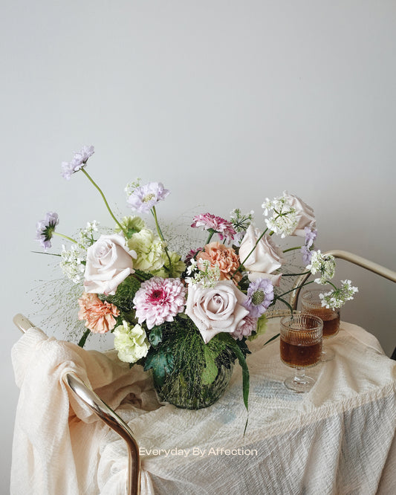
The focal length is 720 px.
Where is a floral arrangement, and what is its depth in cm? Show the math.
Pixel: (188, 287)
Endpoints: (45, 251), (351, 298)
Span in the image = √((351 − 45)² + (298 − 251)²) = 310 px
Physical span ≈ 42.1 cm
Distance from the camera = focal length × physical span ÷ span in the image = 720 × 42.1 ÷ 310 = 97.8 cm
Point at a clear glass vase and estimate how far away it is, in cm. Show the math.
Pixel: (190, 366)
Endpoints: (165, 325), (213, 403)
Span in the image = √((213 − 165)² + (403 − 325)²) = 92 px
Physical span ≈ 12.7 cm
Distance from the camera = focal length × physical span ÷ span in the image = 720 × 12.7 ÷ 92 = 99.4 cm
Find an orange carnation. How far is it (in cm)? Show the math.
Pixel: (222, 260)
Endpoints: (206, 245), (241, 277)
Span in the image = √((241 − 206)² + (277 − 245)²) = 47 px
Physical span ≈ 6.6 cm
Distance from the camera = focal length × physical span ÷ span in the image = 720 × 6.6 ÷ 47 = 101.1 cm
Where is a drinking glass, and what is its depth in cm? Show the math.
Pixel: (300, 348)
Endpoints: (299, 392), (302, 312)
Span in the image = √((302 − 299)² + (392 − 312)²) = 80 px
Physical span ≈ 11.8 cm
Distance from the camera = focal length × physical span ÷ span in the image = 720 × 11.8 ÷ 80 = 106.2 cm
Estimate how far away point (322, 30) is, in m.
1.325
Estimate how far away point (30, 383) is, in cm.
95.7
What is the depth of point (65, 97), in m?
1.126
